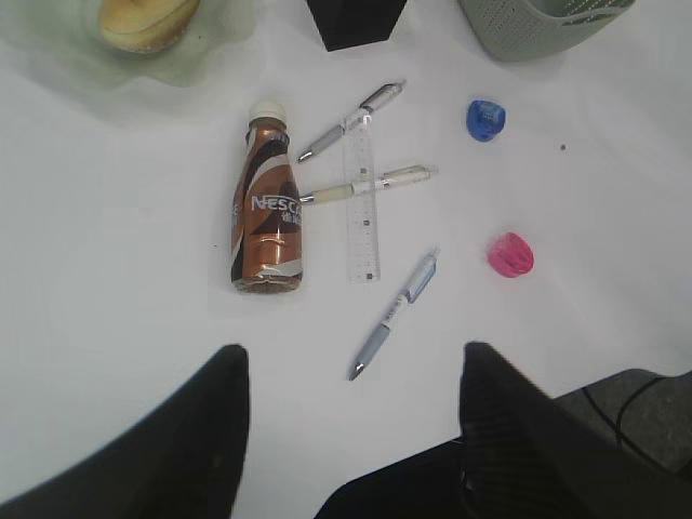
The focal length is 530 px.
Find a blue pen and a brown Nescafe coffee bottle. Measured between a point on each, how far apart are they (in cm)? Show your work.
Blue pen: at (426, 269), depth ≈ 49.0 cm
Brown Nescafe coffee bottle: at (267, 240), depth ≈ 40.9 cm
Gap in the image plane ≈ 13.7 cm
Depth gap = 49.0 − 40.9 = 8.1 cm
Distance = √(gap in the image plane² + depth gap²) = √(13.7² + 8.1²) = 15.9 cm
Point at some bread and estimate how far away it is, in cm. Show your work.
Position in the image: (135, 26)
Edges: (100, 27), (186, 27)
Span in pixels = 186 − 100 = 86 px
True span ≈ 7.4 cm
Depth = focal length × true span ÷ span in pixels = 530 × 7.4 ÷ 86 = 45.6 cm
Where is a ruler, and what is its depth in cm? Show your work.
Position in the image: (359, 162)
Edges: (357, 117), (365, 282)
Span in pixels = √((365 − 357)² + (282 − 117)²) = 165 px
True span ≈ 16.2 cm
Depth = focal length × true span ÷ span in pixels = 530 × 16.2 ÷ 165 = 52.0 cm
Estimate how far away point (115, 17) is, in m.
0.427
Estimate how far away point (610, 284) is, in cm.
54.4
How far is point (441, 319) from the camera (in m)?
0.488
